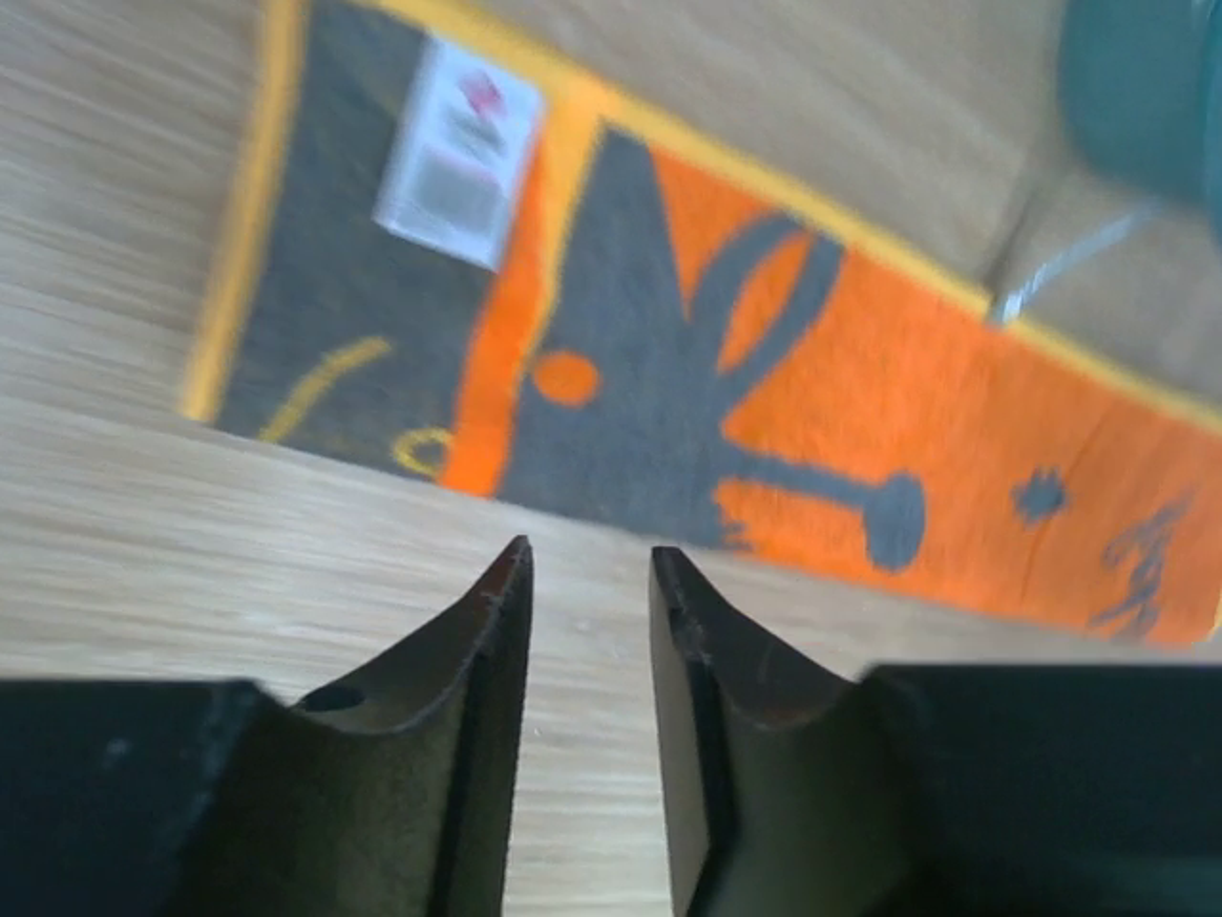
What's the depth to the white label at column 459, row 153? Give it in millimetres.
The depth is 195 millimetres.
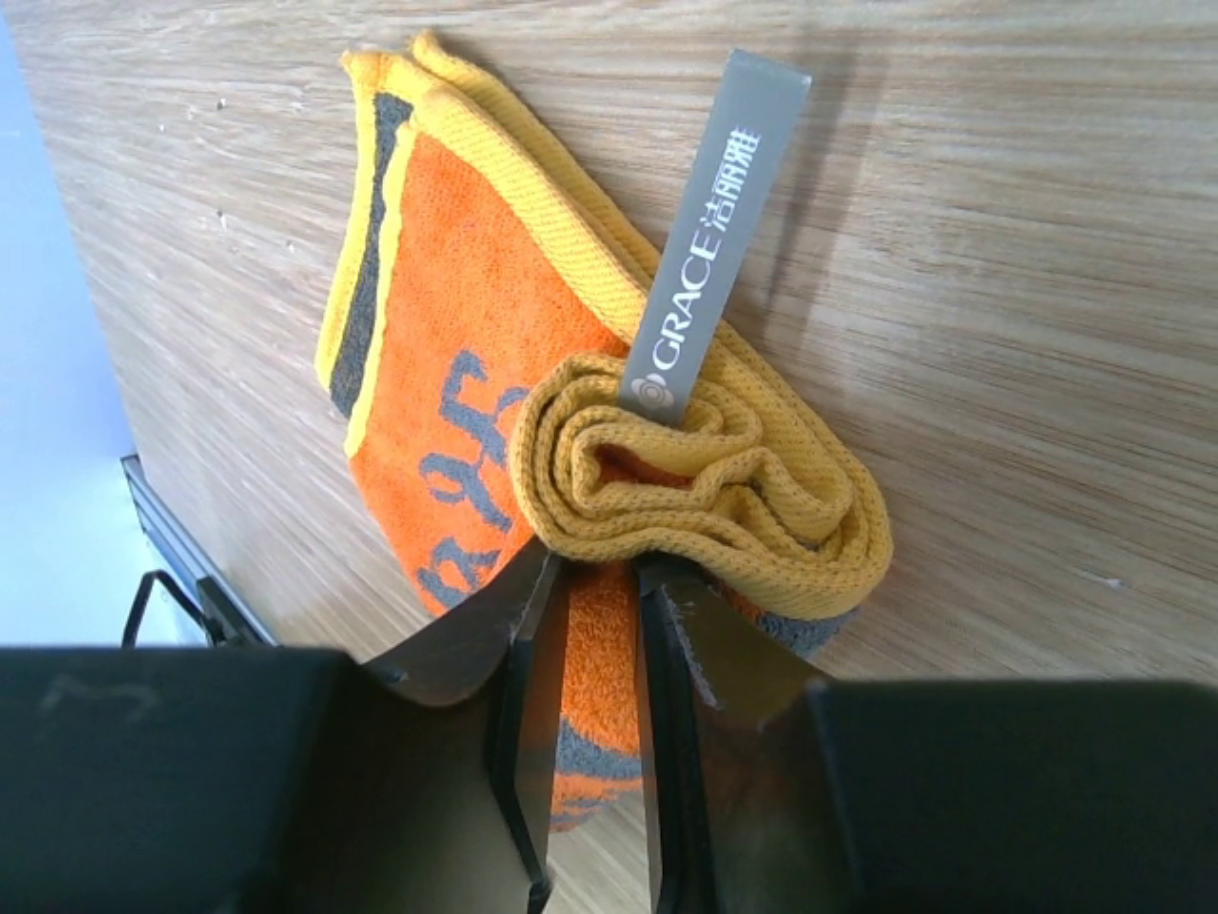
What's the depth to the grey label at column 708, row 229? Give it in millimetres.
The depth is 110 millimetres.
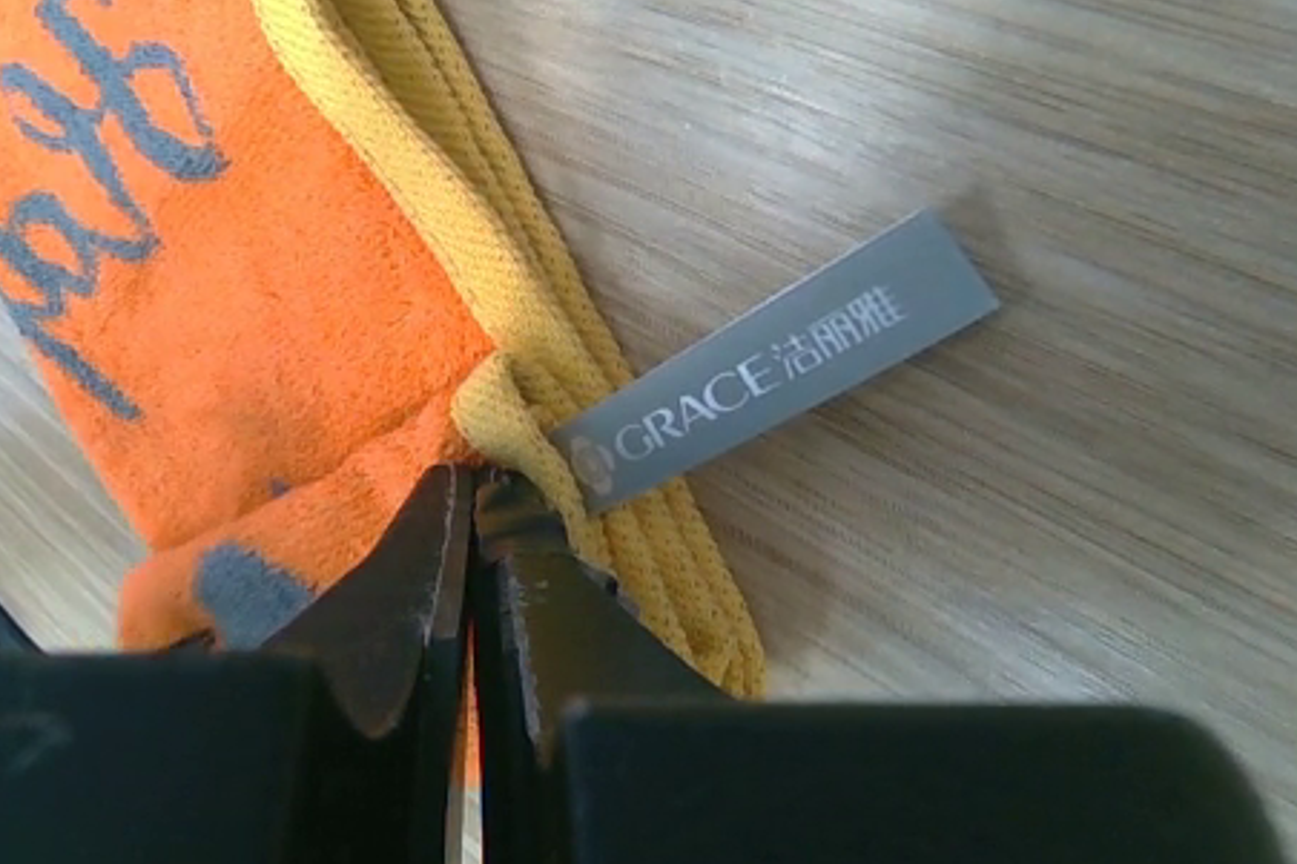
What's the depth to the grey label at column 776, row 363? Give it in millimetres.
The depth is 115 millimetres.
